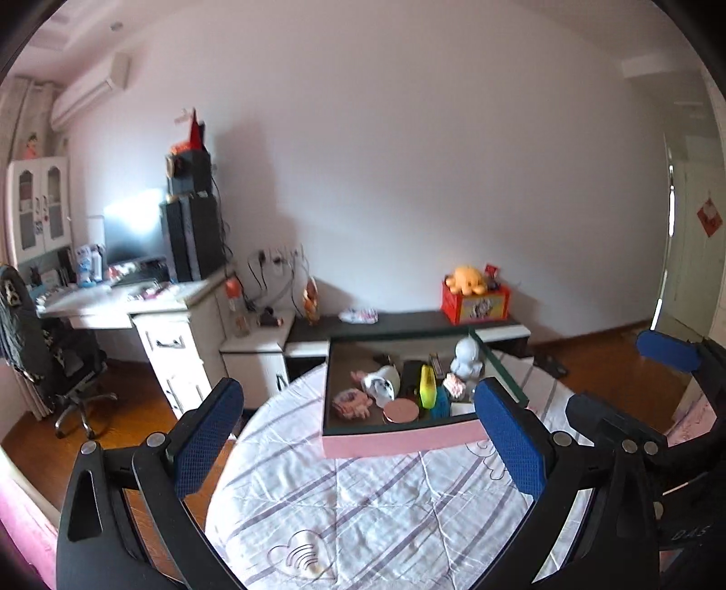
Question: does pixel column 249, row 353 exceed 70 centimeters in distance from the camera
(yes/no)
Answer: yes

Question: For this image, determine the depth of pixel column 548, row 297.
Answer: Approximately 156.1 centimeters.

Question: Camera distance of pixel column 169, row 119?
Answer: Looks like 108.0 centimeters.

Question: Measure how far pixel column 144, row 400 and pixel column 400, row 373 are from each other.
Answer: Somewhere around 169.6 centimeters.

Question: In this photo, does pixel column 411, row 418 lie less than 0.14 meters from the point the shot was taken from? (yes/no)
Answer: no

